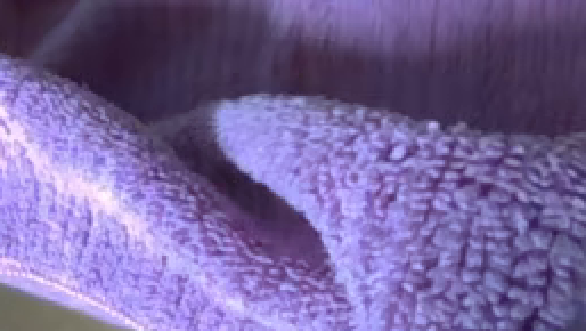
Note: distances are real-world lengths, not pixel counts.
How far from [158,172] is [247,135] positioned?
0.029 meters

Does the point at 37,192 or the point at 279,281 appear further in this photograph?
the point at 37,192

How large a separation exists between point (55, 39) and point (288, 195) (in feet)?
0.472

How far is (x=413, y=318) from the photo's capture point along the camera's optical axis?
81 mm

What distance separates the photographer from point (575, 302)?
3.14 inches

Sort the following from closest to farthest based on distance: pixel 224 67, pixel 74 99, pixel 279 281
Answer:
1. pixel 279 281
2. pixel 74 99
3. pixel 224 67

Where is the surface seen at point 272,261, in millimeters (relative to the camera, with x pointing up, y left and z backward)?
(-19, 3, -155)

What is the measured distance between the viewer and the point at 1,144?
8.02 inches

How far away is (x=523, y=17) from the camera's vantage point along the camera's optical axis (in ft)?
0.531

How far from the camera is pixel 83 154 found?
0.609ft

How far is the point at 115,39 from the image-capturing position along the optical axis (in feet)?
0.792

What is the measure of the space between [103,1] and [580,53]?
0.507ft

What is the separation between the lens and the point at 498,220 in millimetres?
86

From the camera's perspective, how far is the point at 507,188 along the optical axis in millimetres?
88

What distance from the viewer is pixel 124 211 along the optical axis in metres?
0.181

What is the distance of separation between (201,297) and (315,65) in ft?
0.216

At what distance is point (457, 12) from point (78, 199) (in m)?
0.103

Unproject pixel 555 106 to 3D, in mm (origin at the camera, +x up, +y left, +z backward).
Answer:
(13, -57, -155)

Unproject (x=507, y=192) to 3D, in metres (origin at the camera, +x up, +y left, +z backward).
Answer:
(-0.003, -0.026, -0.088)

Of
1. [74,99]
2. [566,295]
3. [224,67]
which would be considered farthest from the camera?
[224,67]

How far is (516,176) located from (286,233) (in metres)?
0.073

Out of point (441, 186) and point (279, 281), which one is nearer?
point (441, 186)
